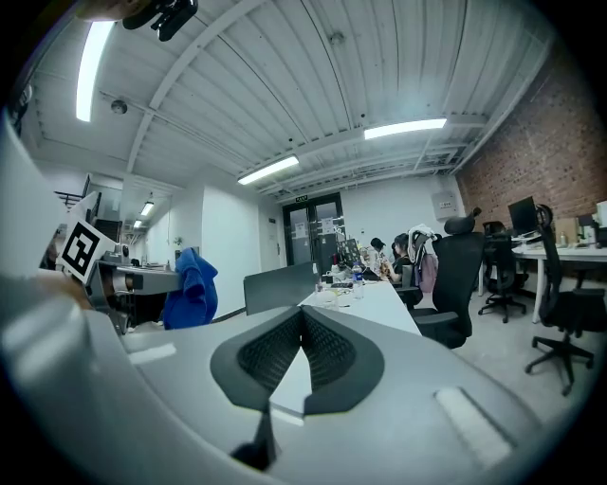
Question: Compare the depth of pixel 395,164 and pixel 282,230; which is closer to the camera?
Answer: pixel 395,164

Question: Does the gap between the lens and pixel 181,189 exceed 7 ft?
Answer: Yes.

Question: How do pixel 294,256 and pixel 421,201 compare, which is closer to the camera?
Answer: pixel 421,201

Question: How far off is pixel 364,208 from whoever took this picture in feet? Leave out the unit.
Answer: 11.9

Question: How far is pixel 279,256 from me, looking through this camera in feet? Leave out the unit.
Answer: 13.4

